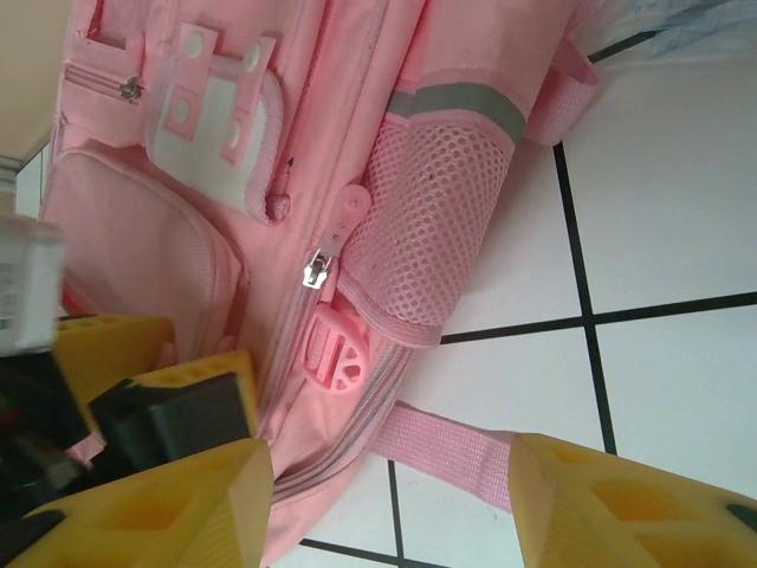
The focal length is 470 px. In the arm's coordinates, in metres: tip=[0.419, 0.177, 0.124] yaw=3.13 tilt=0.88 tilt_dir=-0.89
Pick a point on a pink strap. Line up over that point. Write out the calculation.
Pink strap: at (461, 454)
Spot straight below the gripper: (564, 414)
Gap right in the image ≈ -0.046 m
Gap up in the image ≈ -0.019 m
Image right, in the arm's axes = (cos(yaw), sin(yaw)) = (cos(3.13), sin(3.13)) = (-1.000, 0.012)
Image up, in the arm's axes = (-sin(yaw), cos(yaw)) = (-0.012, -1.000)
Move = gap right · image right + gap up · image up = -0.046 · (-1.000, 0.012) + (-0.019) · (-0.012, -1.000) = (0.046, 0.018) m
New position = tip + move = (0.419, 0.177) + (0.046, 0.018) = (0.465, 0.195) m
Distance to move = √(0.046² + 0.018²) = 0.049 m
Already lined up (within 0.02 m)? 0.049 ≥ 0.02, so no
